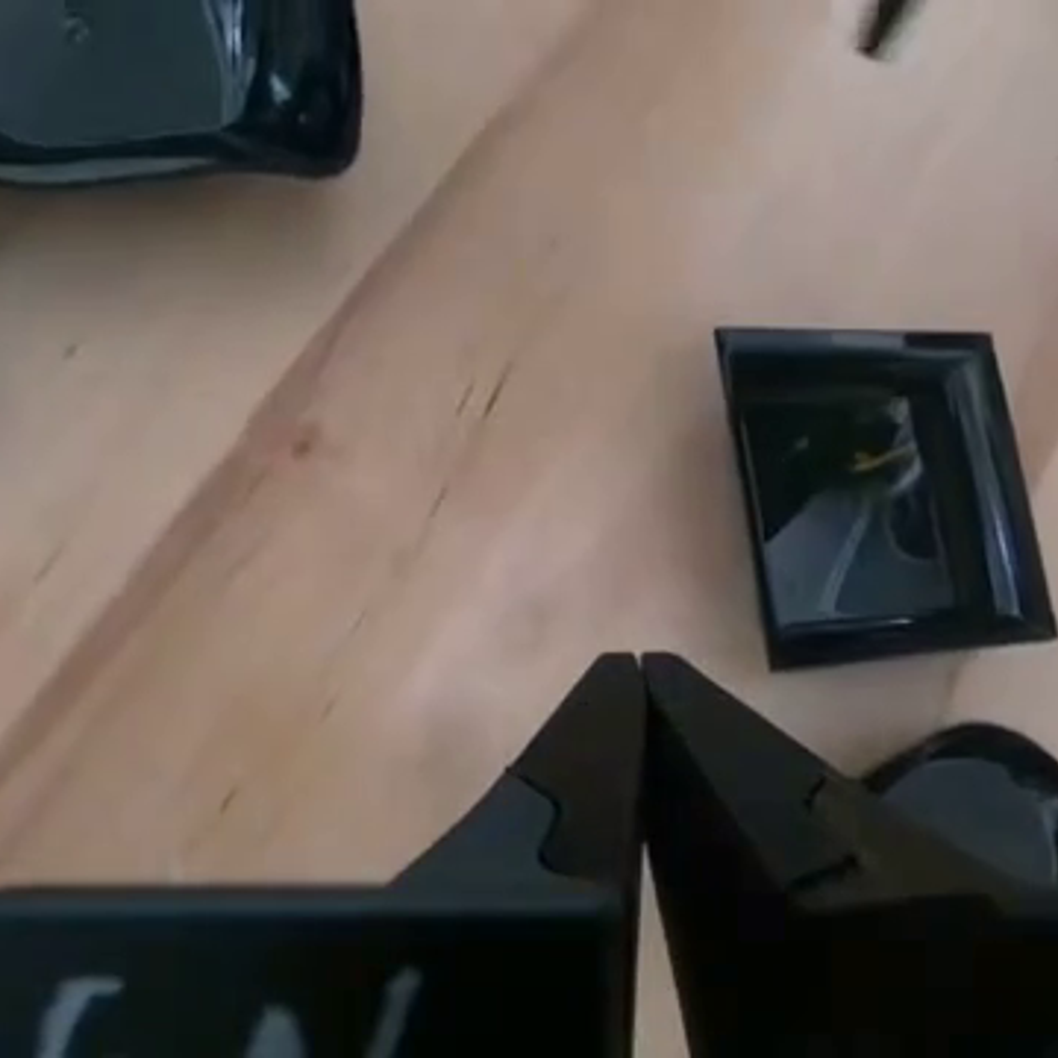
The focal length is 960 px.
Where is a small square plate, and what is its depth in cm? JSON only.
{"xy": [897, 562], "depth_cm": 18.6}
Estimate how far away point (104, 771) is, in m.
0.14
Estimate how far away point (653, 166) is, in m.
0.20
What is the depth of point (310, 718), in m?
0.15
